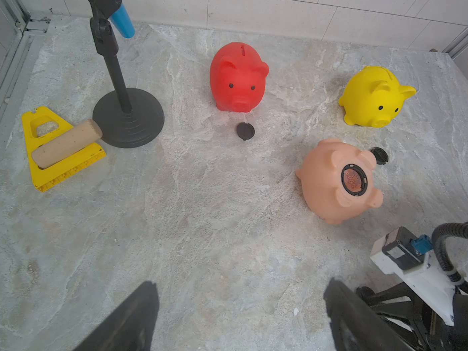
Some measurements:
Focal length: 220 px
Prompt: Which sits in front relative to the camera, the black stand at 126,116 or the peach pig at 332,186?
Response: the peach pig

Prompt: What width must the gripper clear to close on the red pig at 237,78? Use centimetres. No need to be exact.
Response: about 10 cm

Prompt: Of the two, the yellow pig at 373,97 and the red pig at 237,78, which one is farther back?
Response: the yellow pig

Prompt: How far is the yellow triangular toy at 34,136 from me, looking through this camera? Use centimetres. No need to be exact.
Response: about 34 cm

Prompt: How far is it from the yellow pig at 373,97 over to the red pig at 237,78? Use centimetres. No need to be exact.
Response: about 26 cm

